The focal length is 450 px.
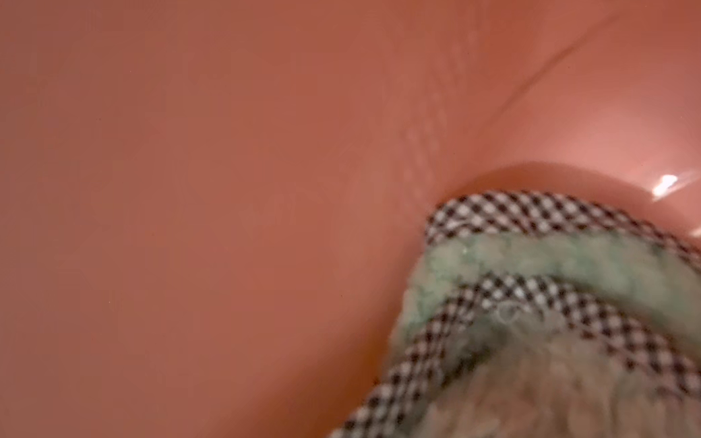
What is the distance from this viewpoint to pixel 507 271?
0.077 meters

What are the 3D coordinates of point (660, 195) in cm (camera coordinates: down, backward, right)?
(-0.4, -6.9, 5.3)

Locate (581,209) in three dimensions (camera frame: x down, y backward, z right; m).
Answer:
(-0.002, -0.068, 0.038)

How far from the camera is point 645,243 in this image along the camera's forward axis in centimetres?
6.4

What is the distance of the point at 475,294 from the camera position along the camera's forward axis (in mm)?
80

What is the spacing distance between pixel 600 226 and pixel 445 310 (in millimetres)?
31

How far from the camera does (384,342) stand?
0.299 ft

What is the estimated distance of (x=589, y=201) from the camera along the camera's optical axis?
0.220 feet

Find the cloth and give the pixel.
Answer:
[591, 431]

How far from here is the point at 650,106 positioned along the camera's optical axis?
0.215ft

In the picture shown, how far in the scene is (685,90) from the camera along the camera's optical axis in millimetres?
63

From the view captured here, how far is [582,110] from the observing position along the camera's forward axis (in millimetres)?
70
